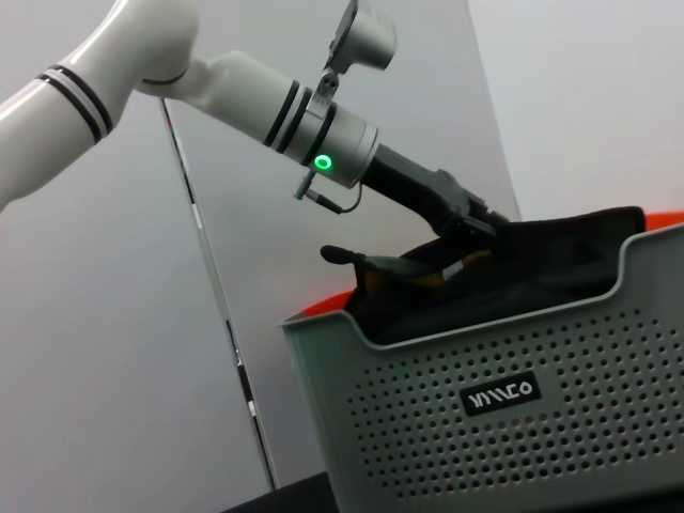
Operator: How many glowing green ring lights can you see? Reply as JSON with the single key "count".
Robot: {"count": 1}
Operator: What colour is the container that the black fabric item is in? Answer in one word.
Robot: Grey
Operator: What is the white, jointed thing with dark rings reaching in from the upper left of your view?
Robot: It is a robot arm.
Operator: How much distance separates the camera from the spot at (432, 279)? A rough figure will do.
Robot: It's 552 mm away.
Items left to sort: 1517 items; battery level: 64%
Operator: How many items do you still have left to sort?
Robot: I have 1517 items left to sort.
